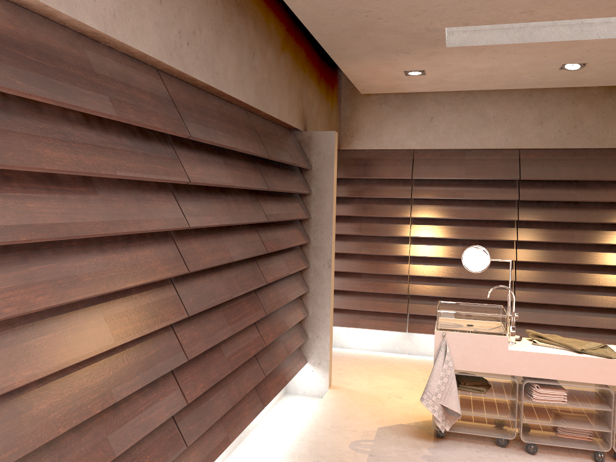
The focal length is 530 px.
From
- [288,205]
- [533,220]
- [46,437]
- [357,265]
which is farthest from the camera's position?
[357,265]

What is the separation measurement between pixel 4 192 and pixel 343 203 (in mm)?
4200

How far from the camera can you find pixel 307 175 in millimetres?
4130

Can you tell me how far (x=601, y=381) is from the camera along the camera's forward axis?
303 cm

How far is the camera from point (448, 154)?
5.20 metres

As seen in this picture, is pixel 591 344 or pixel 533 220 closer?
pixel 591 344

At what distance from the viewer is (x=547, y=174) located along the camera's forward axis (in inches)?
192

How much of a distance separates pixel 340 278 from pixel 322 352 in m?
1.40

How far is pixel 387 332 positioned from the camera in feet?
18.0

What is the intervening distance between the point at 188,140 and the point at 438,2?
4.84 feet

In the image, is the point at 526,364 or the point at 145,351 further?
the point at 526,364

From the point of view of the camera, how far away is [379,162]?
5335 mm

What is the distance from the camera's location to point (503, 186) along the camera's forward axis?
5.02m

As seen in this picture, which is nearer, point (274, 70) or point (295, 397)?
point (274, 70)

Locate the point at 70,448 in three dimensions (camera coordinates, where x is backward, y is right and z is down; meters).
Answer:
(-1.66, -0.74, 0.68)

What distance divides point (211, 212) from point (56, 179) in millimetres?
948

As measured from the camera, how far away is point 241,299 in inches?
119

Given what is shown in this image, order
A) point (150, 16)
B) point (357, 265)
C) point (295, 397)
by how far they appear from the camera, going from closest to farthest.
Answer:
point (150, 16) → point (295, 397) → point (357, 265)

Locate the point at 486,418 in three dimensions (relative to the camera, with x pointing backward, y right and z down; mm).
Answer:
(-3471, 1164, 1219)

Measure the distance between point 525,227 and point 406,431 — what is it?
2.47m

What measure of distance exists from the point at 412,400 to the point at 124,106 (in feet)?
10.0

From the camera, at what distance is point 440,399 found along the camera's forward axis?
3.19 m

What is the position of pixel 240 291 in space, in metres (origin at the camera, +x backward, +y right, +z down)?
(-2.83, -0.36, 0.32)
